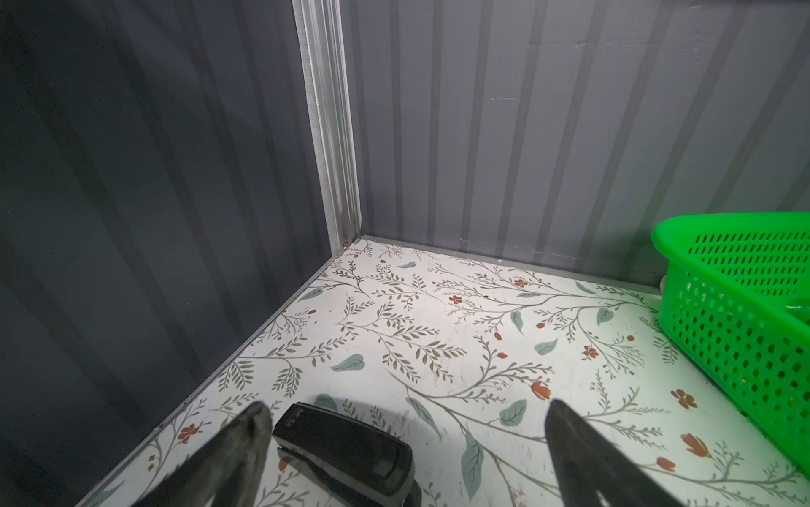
Could you work out how far sideways the hand has to go to line up with the green basket at pixel (735, 305)?

24.6cm right

How far forward, along the gripper's axis, is the green basket at pixel (735, 305) from the tips of the jaws?

10.8cm

